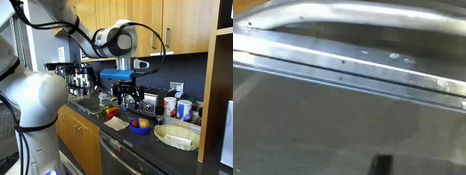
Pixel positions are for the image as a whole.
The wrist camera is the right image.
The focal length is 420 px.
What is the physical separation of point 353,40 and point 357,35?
12mm

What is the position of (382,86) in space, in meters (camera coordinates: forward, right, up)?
(0.409, 0.032, 0.001)

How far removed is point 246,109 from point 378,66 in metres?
0.13

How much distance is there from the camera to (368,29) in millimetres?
510

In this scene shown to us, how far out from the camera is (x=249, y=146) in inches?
16.65

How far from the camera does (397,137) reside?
15.78 inches

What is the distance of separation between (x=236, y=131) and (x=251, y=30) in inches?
4.28

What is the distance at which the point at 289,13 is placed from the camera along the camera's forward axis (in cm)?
46.8

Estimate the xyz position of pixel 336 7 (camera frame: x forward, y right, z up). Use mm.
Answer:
(459, -12, 82)

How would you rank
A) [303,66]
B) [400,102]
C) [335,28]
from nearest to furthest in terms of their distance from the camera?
[400,102] → [303,66] → [335,28]

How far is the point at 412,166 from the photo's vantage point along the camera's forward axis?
408 millimetres

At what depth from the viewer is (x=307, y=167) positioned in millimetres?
423

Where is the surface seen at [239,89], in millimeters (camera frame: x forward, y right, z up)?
(405, -96, -2)

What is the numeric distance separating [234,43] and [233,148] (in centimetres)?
10.2

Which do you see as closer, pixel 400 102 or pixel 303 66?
pixel 400 102

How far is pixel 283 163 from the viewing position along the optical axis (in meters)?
0.42

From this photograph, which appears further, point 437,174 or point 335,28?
point 335,28

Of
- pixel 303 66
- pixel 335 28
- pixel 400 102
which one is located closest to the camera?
pixel 400 102

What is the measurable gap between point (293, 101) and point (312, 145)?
47 millimetres

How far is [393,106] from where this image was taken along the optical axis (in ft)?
1.28

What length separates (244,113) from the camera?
1.352 feet

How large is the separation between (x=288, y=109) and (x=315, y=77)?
0.124ft
